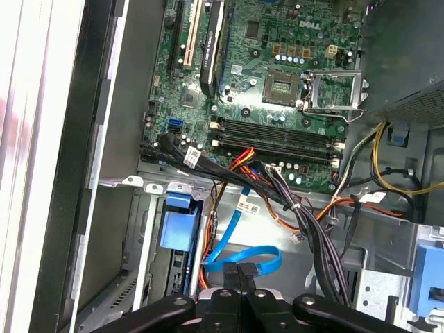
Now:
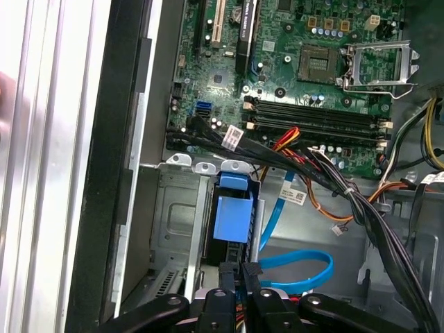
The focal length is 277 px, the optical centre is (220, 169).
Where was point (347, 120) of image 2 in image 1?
[306, 139]
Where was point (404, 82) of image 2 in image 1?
[356, 108]
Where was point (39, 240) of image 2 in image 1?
[24, 240]
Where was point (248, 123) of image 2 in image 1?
[213, 141]
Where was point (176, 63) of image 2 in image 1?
[152, 82]
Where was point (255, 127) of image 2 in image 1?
[219, 144]
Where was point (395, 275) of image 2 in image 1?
[324, 283]
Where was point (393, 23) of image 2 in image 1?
[349, 53]
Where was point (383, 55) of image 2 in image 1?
[341, 81]
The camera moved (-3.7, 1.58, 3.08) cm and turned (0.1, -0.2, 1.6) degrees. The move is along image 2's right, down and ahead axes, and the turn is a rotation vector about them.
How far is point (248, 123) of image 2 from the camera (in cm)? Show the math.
In image 1: (213, 141)
Lens distortion: small
Without the rotation = (213, 141) rotated by (-0.1, 0.2, -1.6) degrees = (213, 142)
Shift in x = 213 - 248 = -35 px
Pixels from centre = 213 - 220 = -7 px
Depth = (focal length · move right - pixels from centre · move ahead) / shift = (277 · (-3.7) - (-7) · 3.08) / (-35) = (-1024.9 - (-21.56)) / (-35) = -1003.34 / (-35) = 28.7 cm
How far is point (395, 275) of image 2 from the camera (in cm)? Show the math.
In image 1: (324, 283)
Lens distortion: small
Without the rotation = (324, 283) rotated by (-0.1, 0.2, -1.6) degrees = (328, 281)
Shift in x = 328 - 395 = -67 px
Pixels from centre = 328 - 220 = 108 px
Depth = (focal length · move right - pixels from centre · move ahead) / shift = (277 · (-3.7) - 108 · 3.08) / (-67) = (-1024.9 - 332.64) / (-67) = -1357.54 / (-67) = 20.3 cm
